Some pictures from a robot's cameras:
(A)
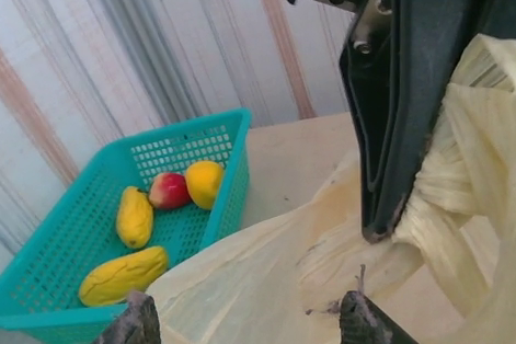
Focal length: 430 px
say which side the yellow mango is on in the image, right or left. left
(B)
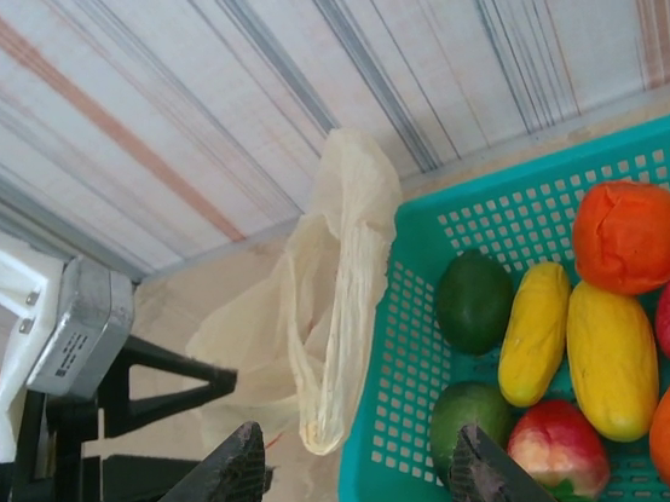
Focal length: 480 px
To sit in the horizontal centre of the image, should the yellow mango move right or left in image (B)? left
